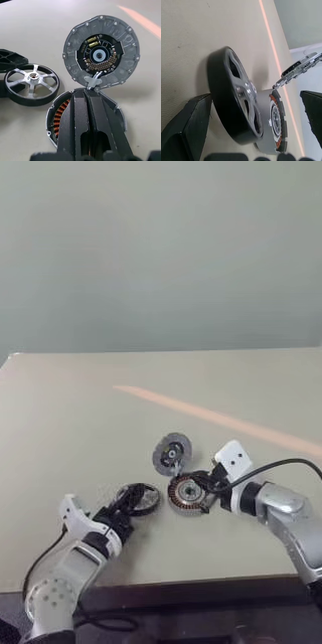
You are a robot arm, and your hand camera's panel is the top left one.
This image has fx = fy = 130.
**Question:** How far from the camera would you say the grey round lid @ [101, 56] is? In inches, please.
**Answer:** 6.6 inches

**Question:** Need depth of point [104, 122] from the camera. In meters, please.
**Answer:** 0.067 meters

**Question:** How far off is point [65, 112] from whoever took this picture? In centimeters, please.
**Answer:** 7.1 centimeters

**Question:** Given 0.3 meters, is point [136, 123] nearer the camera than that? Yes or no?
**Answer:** Yes

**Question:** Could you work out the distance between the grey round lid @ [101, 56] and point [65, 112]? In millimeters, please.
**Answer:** 113 millimeters

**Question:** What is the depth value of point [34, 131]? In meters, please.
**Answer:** 0.174 meters

